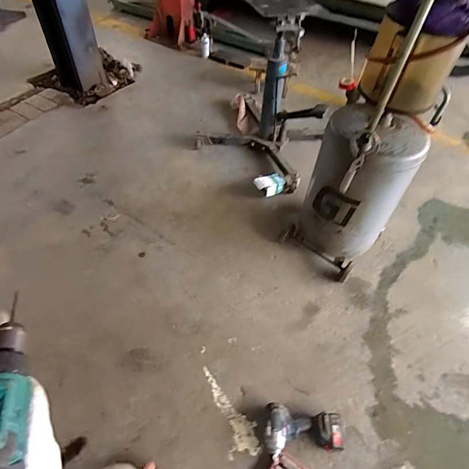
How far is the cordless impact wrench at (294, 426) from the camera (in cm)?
125.3
